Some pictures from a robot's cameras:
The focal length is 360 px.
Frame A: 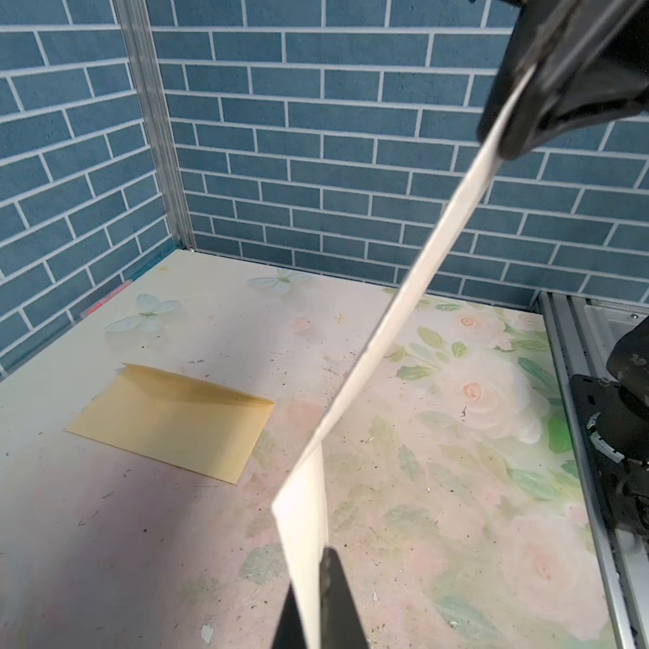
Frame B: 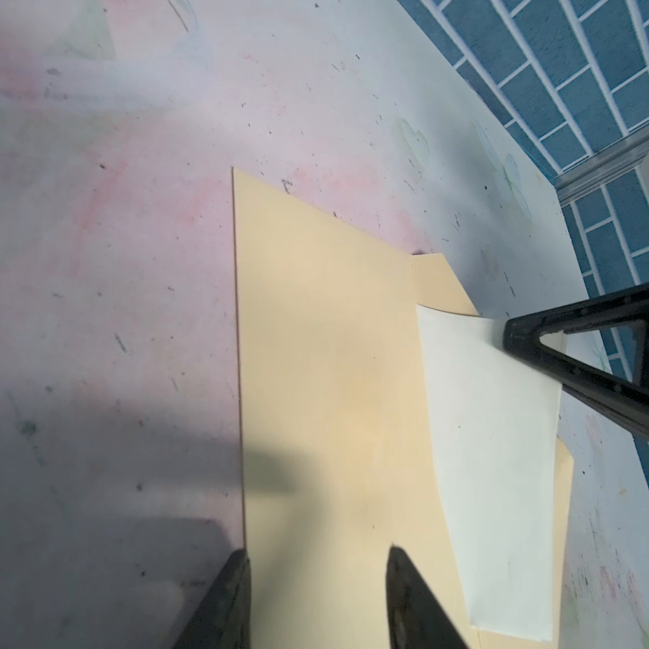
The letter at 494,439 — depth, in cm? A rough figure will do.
18
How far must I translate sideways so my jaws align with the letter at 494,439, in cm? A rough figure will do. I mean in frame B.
right by 9
